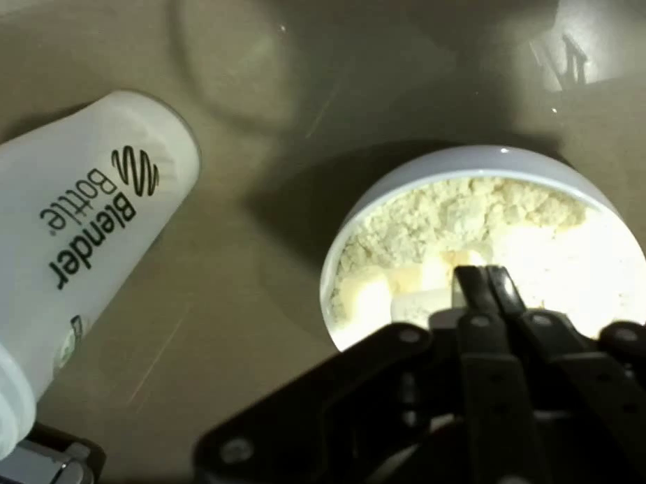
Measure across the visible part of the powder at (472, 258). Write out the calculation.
Actual span ≈ 13.4 cm
Opposite edges: (338, 263), (622, 254)
Apparent span = √((622 − 338)² + (263 − 254)²) = 284 px
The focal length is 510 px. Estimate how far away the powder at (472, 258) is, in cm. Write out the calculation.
Depth = focal length × actual span ÷ apparent span = 510 × 13.4 ÷ 284 = 24.1 cm
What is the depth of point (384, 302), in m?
0.265
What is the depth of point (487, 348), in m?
0.116
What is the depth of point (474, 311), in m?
0.132
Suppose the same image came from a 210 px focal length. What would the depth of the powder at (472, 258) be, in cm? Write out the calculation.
Depth = focal length × actual span ÷ apparent span = 210 × 13.4 ÷ 284 = 9.9 cm
